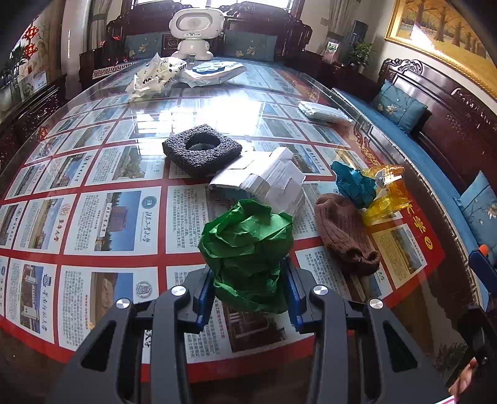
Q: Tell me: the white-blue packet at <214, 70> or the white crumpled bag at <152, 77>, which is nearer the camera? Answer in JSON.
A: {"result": "white crumpled bag"}
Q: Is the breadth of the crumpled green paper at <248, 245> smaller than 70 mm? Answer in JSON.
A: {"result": true}
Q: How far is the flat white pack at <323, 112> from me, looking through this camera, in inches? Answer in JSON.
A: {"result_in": 14.1}
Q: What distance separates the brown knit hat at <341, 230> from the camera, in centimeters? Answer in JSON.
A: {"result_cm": 16.3}
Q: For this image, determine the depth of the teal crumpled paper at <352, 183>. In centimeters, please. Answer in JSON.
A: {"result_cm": 18.7}
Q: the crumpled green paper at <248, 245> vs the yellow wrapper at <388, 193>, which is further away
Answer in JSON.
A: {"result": "yellow wrapper"}
